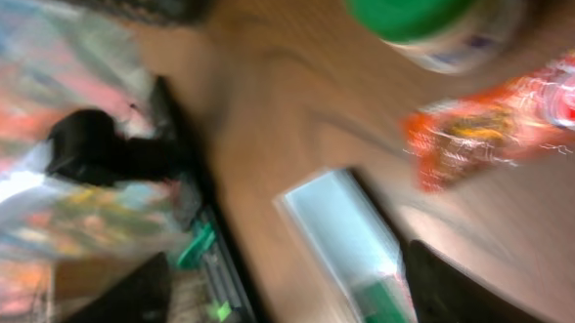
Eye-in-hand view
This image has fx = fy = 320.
Input: I need to know which is nearer the camera, point column 187, row 86 or point column 150, row 153.
Output: point column 150, row 153
Input: camera to point column 30, row 146 distance pls
(Unit: cm) Digits only.
Output: 96.9
Input: depth check: point column 257, row 77 beyond point column 529, row 233? (yes/no)
Output: Yes
Input: camera to point column 333, row 119 distance pls
(Unit: cm) Digits only.
Output: 27.3
Input: i need the depth for point column 254, row 165
(Unit: cm) Digits only.
Output: 34.8
Input: I'd like to know the distance between point column 529, row 233 and point column 150, row 153. (Unit: cm) Digits only.
Output: 39.0
